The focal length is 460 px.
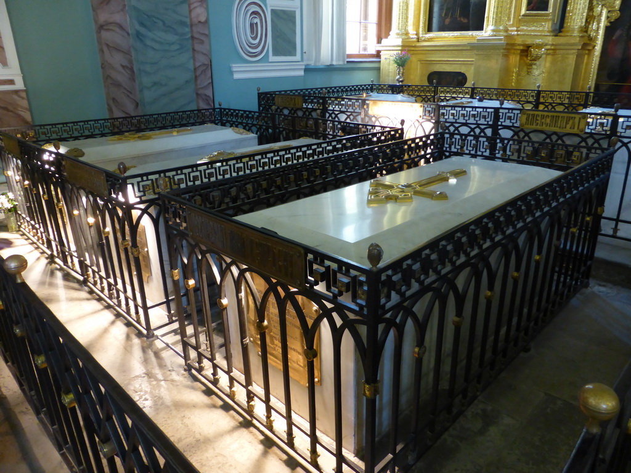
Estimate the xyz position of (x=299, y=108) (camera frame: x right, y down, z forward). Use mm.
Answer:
(-234, -1904, 6844)

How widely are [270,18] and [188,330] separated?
7008 mm

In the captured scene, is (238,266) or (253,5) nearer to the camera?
(238,266)

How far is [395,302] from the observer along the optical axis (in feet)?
6.90

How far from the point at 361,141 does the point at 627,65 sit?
7.87 m

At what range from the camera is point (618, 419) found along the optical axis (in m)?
1.29

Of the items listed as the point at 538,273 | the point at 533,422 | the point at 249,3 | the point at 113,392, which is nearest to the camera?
the point at 113,392

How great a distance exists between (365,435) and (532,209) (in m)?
1.69

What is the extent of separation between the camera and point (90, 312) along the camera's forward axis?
388 centimetres

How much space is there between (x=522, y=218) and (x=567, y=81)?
8.75 m

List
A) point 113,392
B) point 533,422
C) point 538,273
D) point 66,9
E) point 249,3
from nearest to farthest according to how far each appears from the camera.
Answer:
point 113,392, point 533,422, point 538,273, point 66,9, point 249,3

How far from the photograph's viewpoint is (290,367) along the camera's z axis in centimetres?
255

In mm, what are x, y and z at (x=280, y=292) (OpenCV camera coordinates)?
(-202, 323, 2660)

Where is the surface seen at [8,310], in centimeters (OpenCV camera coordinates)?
(-138, 33, 206)

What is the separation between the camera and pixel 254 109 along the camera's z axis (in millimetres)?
8969

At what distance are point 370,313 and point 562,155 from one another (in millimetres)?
3572

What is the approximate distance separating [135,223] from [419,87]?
7.84 metres

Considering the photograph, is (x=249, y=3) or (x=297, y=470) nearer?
(x=297, y=470)

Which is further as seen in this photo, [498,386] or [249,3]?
[249,3]

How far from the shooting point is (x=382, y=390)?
7.52 feet

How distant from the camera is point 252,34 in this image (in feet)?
27.8

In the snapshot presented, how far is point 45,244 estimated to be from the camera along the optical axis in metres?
5.04

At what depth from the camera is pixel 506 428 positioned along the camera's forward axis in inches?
103
